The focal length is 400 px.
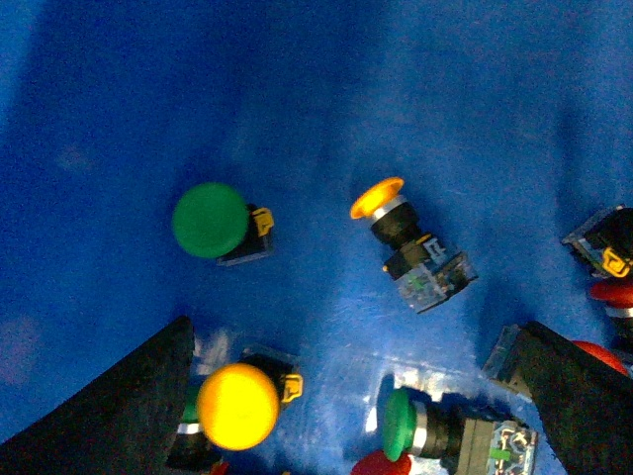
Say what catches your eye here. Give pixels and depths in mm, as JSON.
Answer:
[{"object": "yellow button", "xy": [238, 406], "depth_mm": 175}]

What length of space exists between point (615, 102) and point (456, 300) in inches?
6.81

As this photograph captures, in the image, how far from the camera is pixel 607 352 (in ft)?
0.550

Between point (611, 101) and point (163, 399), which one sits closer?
point (163, 399)

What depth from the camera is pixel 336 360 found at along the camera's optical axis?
9.35 inches

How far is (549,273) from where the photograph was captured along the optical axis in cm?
24.2

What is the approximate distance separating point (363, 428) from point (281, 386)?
0.201ft

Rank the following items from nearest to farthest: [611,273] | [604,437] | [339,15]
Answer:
[604,437] < [611,273] < [339,15]

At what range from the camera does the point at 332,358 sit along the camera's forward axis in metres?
0.238

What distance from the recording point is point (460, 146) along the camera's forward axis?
10.29 inches

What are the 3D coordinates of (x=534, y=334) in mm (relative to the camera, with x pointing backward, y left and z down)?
(-92, -52, 22)

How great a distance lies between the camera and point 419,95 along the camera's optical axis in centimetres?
26.8

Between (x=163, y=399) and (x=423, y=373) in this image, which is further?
(x=423, y=373)

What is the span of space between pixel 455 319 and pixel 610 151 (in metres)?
0.152

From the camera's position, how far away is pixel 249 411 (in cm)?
17.5

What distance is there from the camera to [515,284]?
0.242 meters

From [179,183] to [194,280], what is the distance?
66 mm

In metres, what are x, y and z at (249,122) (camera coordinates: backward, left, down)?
(-0.271, 0.046, -0.083)
